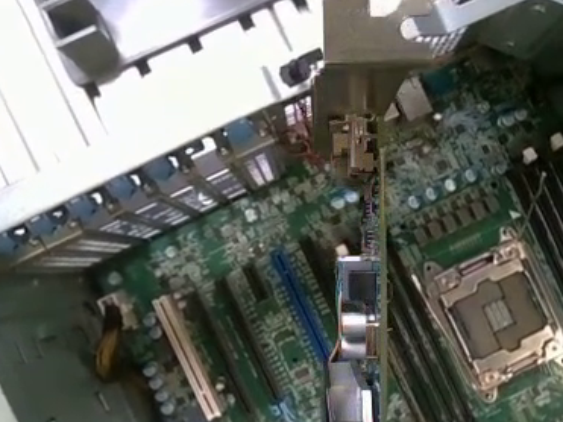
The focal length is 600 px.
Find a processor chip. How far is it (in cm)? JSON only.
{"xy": [490, 307], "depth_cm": 39.7}
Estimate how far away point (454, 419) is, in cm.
39.6
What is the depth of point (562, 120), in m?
0.389
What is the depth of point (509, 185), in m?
0.396
